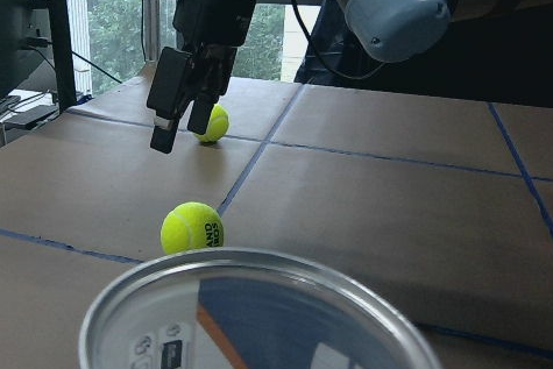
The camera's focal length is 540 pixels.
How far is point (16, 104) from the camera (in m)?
1.403
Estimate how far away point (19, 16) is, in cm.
109.5
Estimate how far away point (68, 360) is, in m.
0.453
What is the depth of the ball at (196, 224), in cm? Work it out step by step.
Physical size ≈ 6.2 cm
Opposite edges: (161, 230), (220, 221)
Apparent size = √((220 - 161)² + (230 - 221)²) = 60 px
Depth = focal length × physical size / apparent size = 540 × 6.2 / 60 = 55.8 cm
